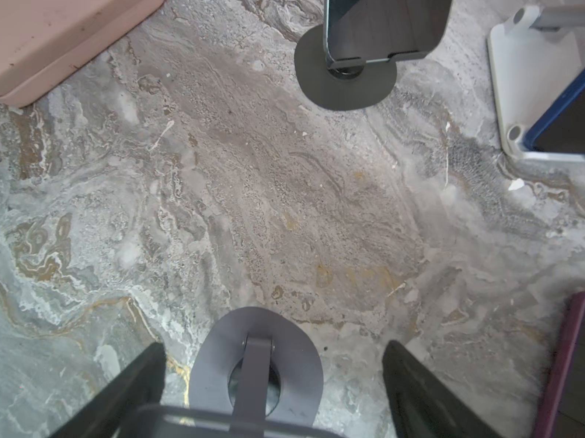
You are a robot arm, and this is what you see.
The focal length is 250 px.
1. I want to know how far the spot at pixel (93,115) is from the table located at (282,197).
0.169 m
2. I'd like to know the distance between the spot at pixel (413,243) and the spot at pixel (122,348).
0.210 m
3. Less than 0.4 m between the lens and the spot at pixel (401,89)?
Yep
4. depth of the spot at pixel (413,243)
0.183 m
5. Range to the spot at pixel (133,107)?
0.193 m
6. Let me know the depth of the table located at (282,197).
0.185 m
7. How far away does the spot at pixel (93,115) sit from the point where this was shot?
0.191 m
